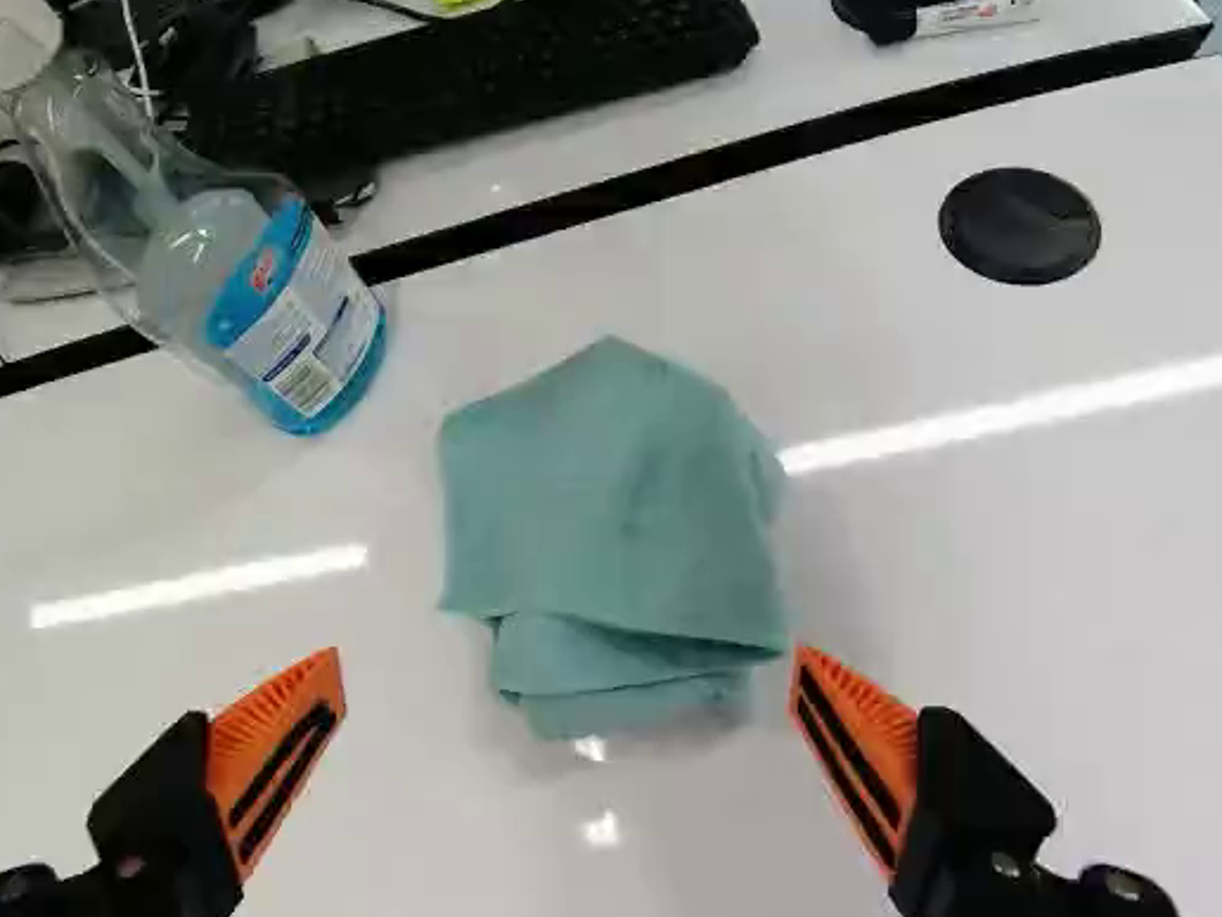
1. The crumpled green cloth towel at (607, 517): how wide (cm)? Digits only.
18.3
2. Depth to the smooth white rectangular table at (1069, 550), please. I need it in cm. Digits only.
28.7
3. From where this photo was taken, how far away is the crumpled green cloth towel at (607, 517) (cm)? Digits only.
27.4
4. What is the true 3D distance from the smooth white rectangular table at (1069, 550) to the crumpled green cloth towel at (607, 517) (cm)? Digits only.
23.9
